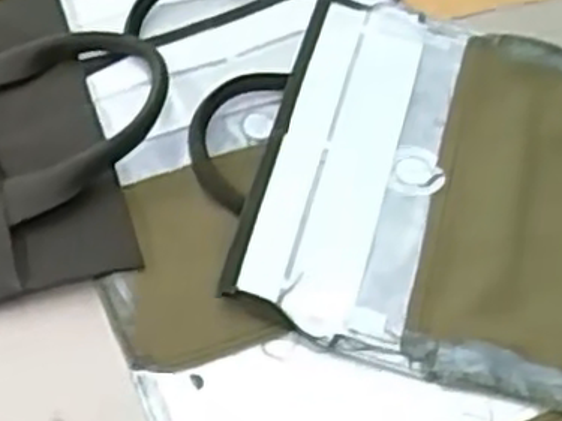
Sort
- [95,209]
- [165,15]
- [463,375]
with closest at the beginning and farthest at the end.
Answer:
[463,375]
[95,209]
[165,15]

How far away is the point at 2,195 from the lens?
53.9cm

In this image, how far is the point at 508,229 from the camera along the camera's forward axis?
21.60 inches

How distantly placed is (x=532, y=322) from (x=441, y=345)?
0.163 ft

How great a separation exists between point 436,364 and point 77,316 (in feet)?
0.598

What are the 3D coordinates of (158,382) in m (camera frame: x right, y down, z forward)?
(-0.060, 0.085, 0.481)

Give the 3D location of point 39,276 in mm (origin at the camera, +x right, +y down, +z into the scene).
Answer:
(-127, 35, 512)

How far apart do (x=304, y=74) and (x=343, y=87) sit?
25mm

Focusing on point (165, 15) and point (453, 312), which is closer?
point (453, 312)

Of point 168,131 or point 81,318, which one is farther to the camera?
point 168,131

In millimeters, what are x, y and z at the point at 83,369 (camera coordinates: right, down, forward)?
(-98, 79, 483)

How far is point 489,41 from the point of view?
0.625m

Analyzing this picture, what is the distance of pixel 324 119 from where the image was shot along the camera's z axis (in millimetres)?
580

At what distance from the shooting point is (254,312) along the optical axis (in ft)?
1.653

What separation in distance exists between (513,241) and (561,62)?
0.479ft

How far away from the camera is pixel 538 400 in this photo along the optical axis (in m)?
0.486

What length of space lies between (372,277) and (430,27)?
194 millimetres

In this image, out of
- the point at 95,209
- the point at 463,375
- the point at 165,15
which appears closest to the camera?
the point at 463,375

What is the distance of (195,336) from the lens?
49.6 centimetres

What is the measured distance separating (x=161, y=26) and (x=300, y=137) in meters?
0.142

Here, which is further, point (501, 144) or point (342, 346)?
point (501, 144)

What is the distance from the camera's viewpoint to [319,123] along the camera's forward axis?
22.76 inches

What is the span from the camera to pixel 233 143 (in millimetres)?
585
